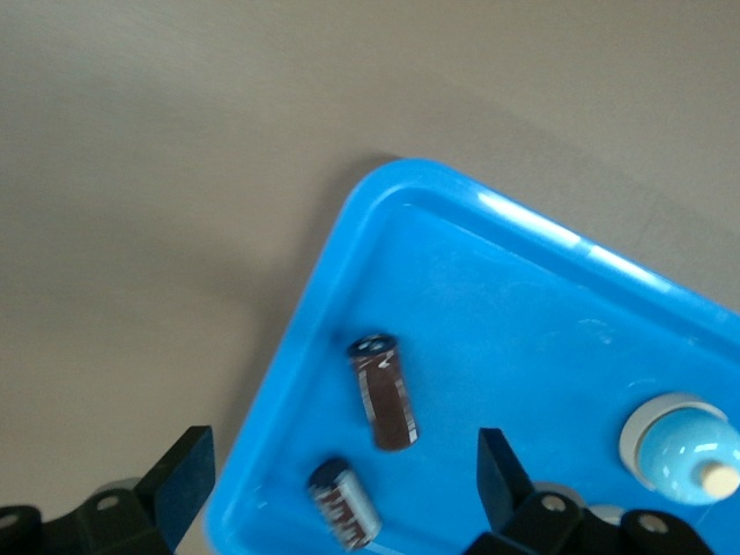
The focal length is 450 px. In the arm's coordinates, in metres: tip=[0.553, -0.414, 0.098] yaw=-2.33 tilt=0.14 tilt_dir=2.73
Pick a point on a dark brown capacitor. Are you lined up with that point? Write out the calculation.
Dark brown capacitor: pixel (385, 391)
Going straight down, the gripper lands at: (347, 361)
Offset right in the image: about 0.021 m
Offset up in the image: about -0.015 m
Image right, in the arm's axes = (cos(yaw), sin(yaw)) = (cos(-2.33), sin(-2.33)) = (-0.688, -0.725)
Image up, in the arm's axes = (-sin(yaw), cos(yaw)) = (0.725, -0.688)
Move = offset right * image right + offset up * image up = 0.021 * (-0.688, -0.725) + (-0.015) * (0.725, -0.688) = (-0.025, -0.005) m
Goal = tip + move = (0.553, -0.414) + (-0.025, -0.005) = (0.528, -0.419) m
Length of the move = sqrt((-0.025)^2 + (-0.005)^2) = 0.025 m
Lined up (within 0.02 m)? 0.025 >= 0.02, so no
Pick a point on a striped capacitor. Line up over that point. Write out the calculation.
Striped capacitor: pixel (345, 501)
Going straight down, the gripper lands at: (347, 361)
Offset right in the image: about -0.004 m
Offset up in the image: about -0.085 m
Image right, in the arm's axes = (cos(yaw), sin(yaw)) = (cos(-2.33), sin(-2.33)) = (-0.688, -0.725)
Image up, in the arm's axes = (-sin(yaw), cos(yaw)) = (0.725, -0.688)
Move = offset right * image right + offset up * image up = -0.004 * (-0.688, -0.725) + (-0.085) * (0.725, -0.688) = (-0.059, 0.061) m
Goal = tip + move = (0.553, -0.414) + (-0.059, 0.061) = (0.494, -0.353) m
Length of the move = sqrt((-0.059)^2 + 0.061^2) = 0.085 m
Lined up before moving (within 0.02 m)? 0.085 >= 0.02, so no
